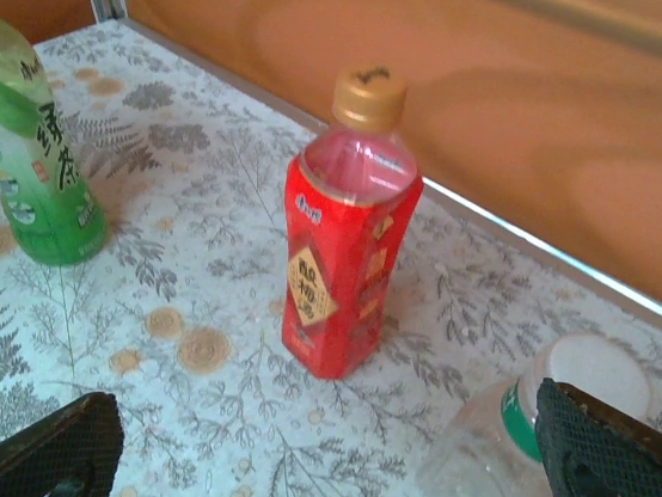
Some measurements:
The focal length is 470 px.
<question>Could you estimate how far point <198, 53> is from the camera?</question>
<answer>66.0 centimeters.</answer>
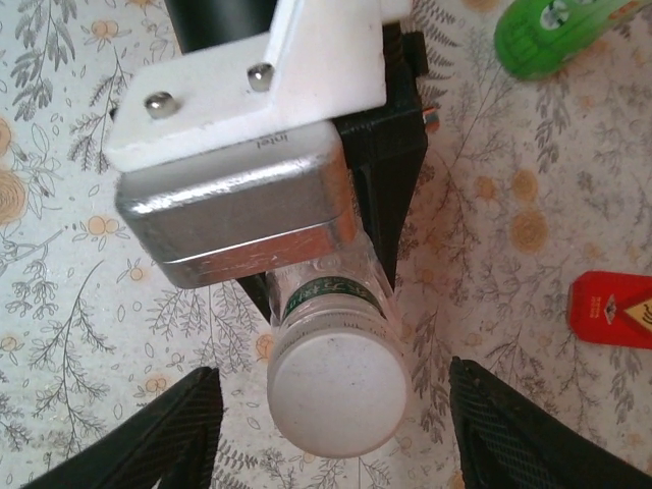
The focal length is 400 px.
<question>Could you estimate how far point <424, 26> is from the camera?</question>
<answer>33.0 centimeters.</answer>
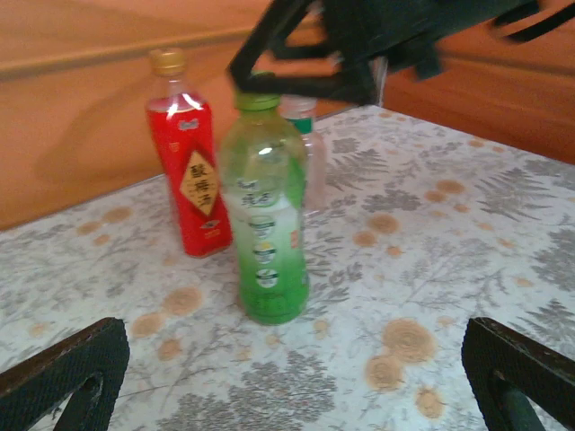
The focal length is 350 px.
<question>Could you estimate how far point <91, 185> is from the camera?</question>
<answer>55.4 centimeters.</answer>
